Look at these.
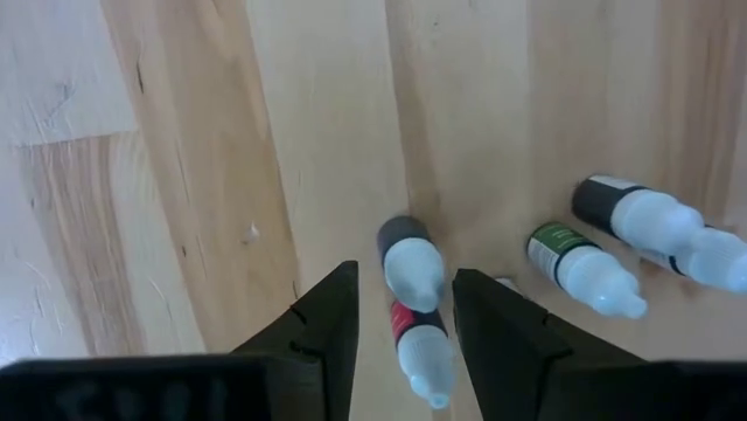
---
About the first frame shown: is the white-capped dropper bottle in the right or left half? right
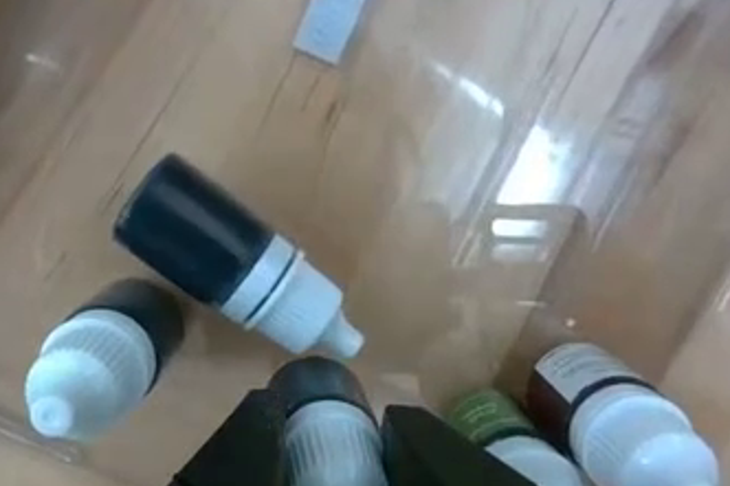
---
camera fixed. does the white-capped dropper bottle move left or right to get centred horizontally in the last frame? right
